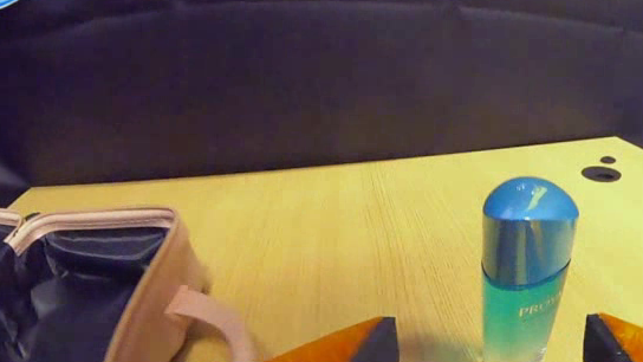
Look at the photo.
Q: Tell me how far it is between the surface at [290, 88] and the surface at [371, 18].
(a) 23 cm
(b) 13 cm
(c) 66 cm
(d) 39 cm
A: b
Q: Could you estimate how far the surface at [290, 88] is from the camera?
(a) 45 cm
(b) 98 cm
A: a
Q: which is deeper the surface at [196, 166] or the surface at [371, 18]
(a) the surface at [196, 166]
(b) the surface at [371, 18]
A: a
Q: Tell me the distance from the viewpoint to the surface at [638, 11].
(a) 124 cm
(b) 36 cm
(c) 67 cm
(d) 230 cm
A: b
